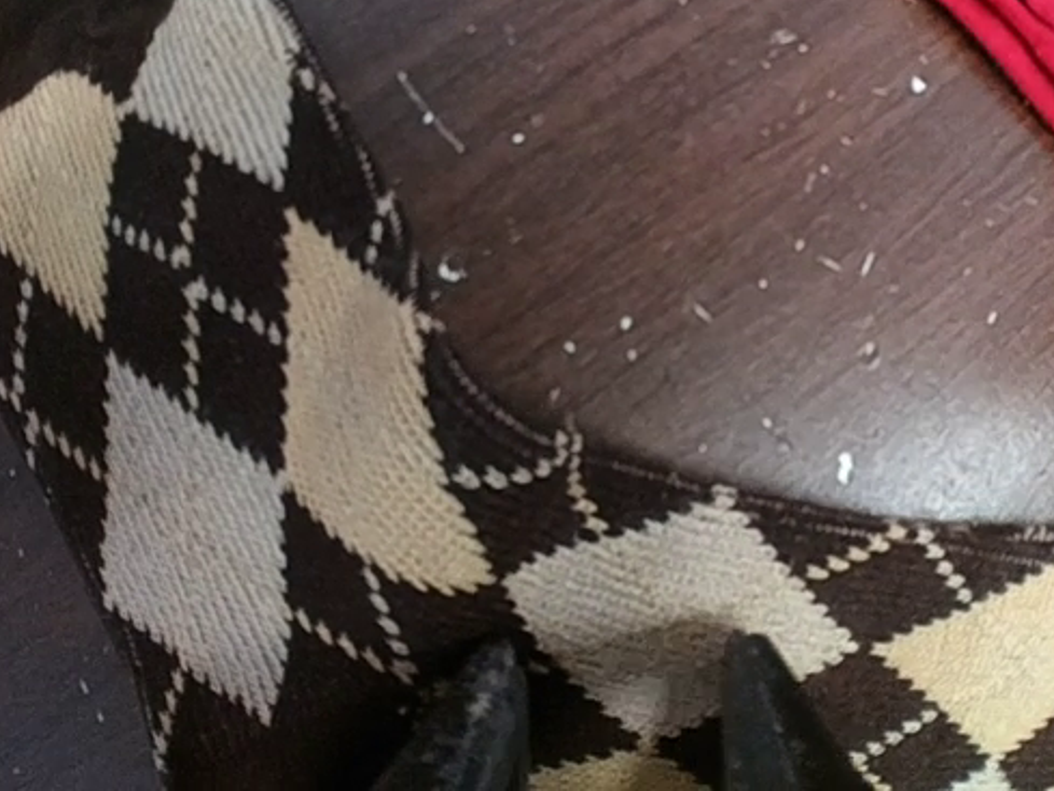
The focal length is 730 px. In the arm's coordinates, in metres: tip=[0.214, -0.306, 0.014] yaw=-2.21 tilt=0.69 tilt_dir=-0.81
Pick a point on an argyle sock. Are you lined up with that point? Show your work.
Argyle sock: at (300, 511)
Where the gripper would land if it went straight down: (621, 665)
Error right in the image ~ -0.043 m
Error up in the image ~ 0.021 m
Image right, in the arm's axes = (cos(yaw), sin(yaw)) = (cos(-2.21), sin(-2.21)) = (-0.597, -0.803)
Image up, in the arm's axes = (-sin(yaw), cos(yaw)) = (0.803, -0.597)
Move = error right * image right + error up * image up = -0.043 * (-0.597, -0.803) + 0.021 * (0.803, -0.597) = (0.043, 0.022) m
New position = tip + move = (0.214, -0.306) + (0.043, 0.022) = (0.257, -0.284) m
Distance to move = sqrt(0.043**2 + 0.022**2) = 0.048 m
Lined up (within 0.02 m)? 0.048 >= 0.02, so no
